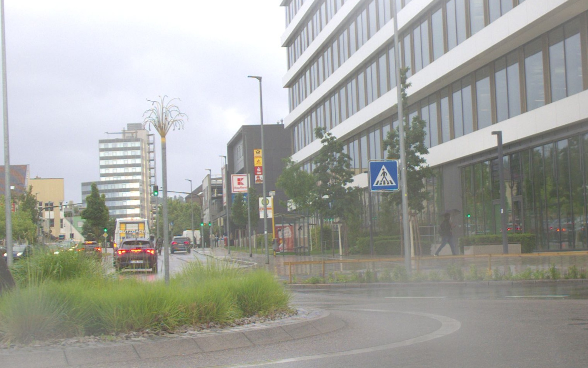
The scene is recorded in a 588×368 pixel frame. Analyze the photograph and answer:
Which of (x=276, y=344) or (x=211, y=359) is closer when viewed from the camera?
(x=211, y=359)

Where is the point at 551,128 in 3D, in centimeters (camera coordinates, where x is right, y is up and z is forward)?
(1104, 237, 5717)

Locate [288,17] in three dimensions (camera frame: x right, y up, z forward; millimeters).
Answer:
(-132, 4217, 34083)

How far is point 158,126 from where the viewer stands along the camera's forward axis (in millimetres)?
17841

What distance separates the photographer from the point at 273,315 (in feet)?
56.1

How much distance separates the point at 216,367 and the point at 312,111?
70.7ft

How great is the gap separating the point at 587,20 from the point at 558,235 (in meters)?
9.48

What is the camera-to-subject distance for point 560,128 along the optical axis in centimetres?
5598

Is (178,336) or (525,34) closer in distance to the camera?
(178,336)

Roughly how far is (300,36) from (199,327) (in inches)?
777

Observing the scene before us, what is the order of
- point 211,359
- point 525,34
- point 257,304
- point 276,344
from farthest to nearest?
point 525,34 > point 257,304 > point 276,344 > point 211,359

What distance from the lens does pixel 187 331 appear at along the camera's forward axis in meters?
15.2

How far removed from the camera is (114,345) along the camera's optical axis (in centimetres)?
1442

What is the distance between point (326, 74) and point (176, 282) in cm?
1671

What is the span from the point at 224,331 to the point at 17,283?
3.87 metres

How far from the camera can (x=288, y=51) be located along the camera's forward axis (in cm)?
3411

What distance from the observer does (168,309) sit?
15139mm

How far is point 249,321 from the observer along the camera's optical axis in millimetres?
16318

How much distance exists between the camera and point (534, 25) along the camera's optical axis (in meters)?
55.8

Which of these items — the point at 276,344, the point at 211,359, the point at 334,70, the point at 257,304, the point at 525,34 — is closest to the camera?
the point at 211,359

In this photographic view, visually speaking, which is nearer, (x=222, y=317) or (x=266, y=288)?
(x=222, y=317)

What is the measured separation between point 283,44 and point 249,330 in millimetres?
19382

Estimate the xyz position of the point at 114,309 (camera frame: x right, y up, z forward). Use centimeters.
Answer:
(-204, -141, 1507)
